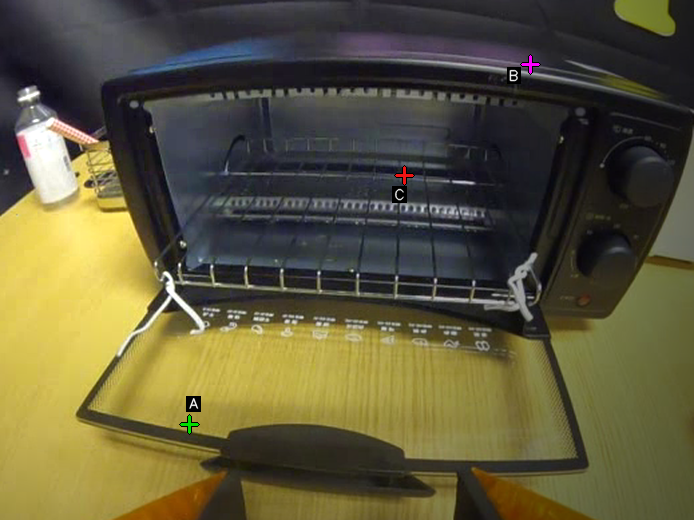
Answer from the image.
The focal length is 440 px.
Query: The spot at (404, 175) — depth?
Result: 40.0 cm
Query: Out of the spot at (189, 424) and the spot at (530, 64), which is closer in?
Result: The spot at (530, 64)
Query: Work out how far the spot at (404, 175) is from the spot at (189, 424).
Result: 30.1 cm
